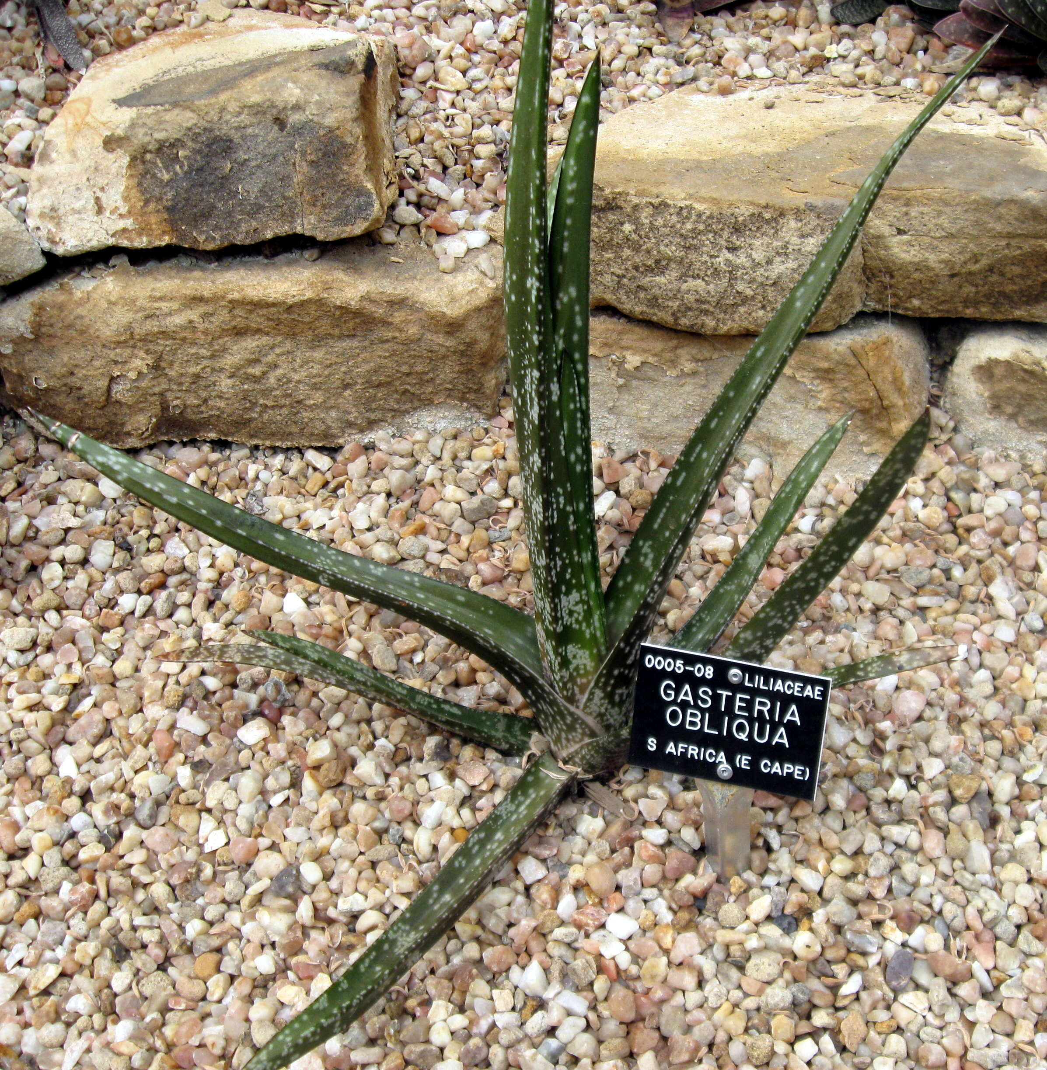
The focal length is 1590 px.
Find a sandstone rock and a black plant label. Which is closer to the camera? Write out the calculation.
Sandstone rock: at (223, 140), depth ≈ 93.1 cm
Black plant label: at (728, 720), depth ≈ 74.7 cm
Comparison: 74.7 < 93.1
Answer: black plant label
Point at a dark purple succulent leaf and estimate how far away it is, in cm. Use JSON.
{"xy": [978, 39], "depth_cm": 99.5}
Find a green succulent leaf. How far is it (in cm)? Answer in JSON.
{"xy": [726, 429], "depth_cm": 72.0}
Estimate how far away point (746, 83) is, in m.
1.022
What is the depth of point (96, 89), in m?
0.971
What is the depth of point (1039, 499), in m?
0.930
